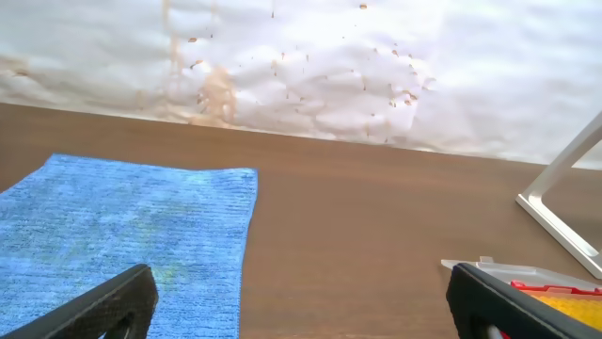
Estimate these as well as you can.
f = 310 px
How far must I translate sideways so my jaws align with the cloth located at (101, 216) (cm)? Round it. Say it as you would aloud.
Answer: twenty-four centimetres left
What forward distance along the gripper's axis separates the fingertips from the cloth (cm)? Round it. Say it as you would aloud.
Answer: twenty centimetres
